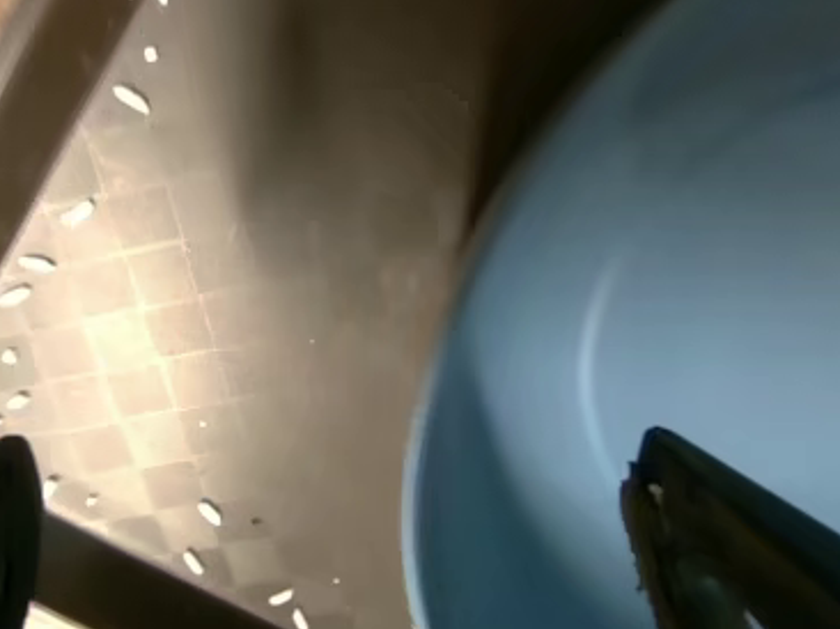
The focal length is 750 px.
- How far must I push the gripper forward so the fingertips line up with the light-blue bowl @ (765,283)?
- 5.7 cm.
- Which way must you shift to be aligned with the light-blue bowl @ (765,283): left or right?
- Right.
